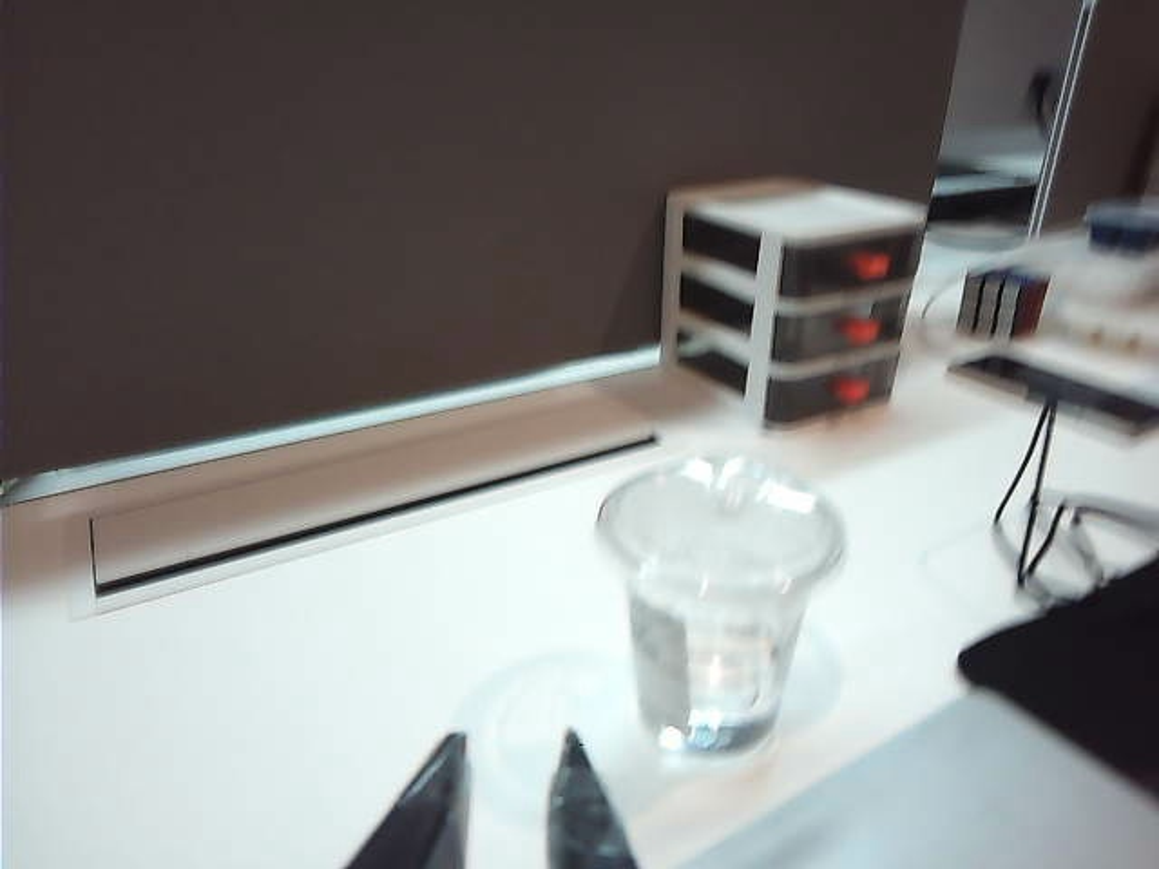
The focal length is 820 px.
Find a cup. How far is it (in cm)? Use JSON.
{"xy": [721, 542], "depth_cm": 30.7}
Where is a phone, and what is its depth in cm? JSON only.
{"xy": [1112, 408], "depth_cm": 64.6}
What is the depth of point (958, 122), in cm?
117.3
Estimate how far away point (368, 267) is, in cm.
57.7
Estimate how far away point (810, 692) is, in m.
0.380
